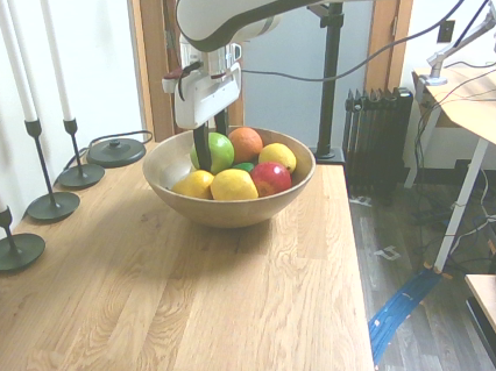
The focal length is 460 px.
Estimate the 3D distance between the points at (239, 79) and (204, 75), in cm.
13.7
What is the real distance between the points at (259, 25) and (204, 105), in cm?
15.8
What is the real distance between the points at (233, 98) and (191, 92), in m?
0.161
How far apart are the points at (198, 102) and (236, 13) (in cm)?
18.3
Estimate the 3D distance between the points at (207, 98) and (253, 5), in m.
0.217
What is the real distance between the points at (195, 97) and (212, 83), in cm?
6.6
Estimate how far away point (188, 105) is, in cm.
72.1
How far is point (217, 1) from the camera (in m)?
0.581
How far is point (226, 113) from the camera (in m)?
0.851
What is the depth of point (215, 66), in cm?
74.4
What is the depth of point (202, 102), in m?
0.743
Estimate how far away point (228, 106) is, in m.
0.857
